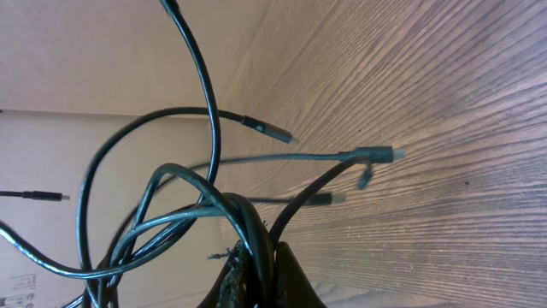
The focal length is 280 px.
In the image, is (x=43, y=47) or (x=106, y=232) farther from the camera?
(x=106, y=232)

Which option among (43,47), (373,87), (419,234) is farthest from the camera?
(43,47)

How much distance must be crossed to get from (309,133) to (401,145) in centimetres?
17.7

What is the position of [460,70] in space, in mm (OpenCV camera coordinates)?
(166, -72, 241)

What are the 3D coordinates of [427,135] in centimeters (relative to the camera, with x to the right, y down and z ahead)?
(15.4, -1.7, 27.2)

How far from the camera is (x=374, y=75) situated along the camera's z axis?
1.076 feet

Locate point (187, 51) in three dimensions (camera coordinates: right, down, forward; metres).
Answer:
(-0.205, -0.246, 0.678)

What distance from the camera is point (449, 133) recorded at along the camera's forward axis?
25.2 centimetres

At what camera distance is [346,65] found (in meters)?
0.371

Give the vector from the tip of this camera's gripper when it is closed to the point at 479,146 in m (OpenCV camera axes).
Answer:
(0.175, -0.040, 0.136)

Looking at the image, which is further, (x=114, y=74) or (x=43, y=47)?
(x=114, y=74)

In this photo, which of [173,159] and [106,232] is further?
[173,159]

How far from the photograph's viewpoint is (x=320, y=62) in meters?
0.419

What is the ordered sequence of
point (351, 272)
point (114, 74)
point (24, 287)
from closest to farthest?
point (351, 272) < point (114, 74) < point (24, 287)

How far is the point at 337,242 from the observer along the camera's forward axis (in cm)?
40.5

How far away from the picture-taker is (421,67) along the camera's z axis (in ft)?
0.899

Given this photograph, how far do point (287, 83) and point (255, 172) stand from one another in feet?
0.806

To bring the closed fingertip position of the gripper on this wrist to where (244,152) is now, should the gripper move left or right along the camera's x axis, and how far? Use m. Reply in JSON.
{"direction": "left", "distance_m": 0.069}

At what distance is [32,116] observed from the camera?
0.888 meters

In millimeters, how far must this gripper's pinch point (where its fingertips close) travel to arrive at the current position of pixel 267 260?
19

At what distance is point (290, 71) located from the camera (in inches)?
19.75

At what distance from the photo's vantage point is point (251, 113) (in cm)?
67.5

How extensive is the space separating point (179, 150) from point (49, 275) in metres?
0.530

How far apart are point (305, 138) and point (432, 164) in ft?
0.737

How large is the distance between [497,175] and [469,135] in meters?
0.039

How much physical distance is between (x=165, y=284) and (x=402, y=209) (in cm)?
85.3

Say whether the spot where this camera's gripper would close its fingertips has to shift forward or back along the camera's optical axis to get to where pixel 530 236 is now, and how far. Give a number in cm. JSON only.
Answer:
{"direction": "forward", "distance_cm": 10.9}
